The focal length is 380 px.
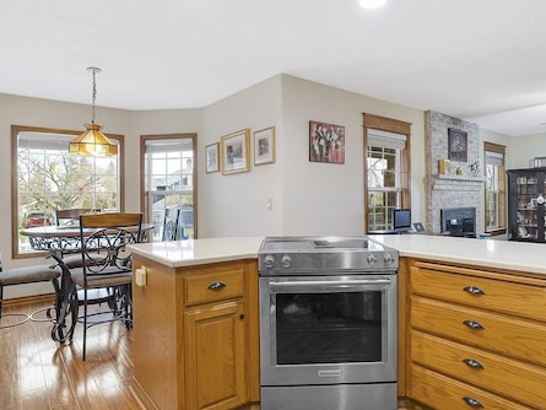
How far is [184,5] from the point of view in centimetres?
250

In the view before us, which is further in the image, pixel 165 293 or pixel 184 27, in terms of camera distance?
pixel 184 27

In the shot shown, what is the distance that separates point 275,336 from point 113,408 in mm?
1047

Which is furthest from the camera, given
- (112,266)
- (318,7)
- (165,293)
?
(112,266)

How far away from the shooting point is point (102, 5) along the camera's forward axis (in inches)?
99.0

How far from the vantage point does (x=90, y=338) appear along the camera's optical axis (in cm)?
342

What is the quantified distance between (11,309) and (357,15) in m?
4.63

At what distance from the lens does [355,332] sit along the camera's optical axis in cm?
205

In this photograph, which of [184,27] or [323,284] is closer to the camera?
[323,284]

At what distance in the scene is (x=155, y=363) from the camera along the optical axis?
210cm

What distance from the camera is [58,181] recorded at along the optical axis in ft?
16.5

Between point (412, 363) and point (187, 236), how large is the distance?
399 cm

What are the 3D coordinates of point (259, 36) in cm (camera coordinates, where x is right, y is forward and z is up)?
(-10, 295, 133)

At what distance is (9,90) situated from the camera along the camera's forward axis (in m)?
4.49

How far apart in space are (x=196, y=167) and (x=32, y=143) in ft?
6.54

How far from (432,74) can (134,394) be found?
3835mm

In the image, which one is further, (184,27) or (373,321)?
(184,27)

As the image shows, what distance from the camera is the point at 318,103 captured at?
4.13m

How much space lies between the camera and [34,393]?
246cm

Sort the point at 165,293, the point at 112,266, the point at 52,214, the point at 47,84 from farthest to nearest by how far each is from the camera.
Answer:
the point at 52,214 → the point at 47,84 → the point at 112,266 → the point at 165,293

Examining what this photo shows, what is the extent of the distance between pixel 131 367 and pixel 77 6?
2.48 m

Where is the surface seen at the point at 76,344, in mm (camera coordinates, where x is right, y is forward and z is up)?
(-1629, 3296, -1161)

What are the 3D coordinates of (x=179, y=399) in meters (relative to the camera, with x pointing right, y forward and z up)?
(-0.44, 1.87, -0.93)
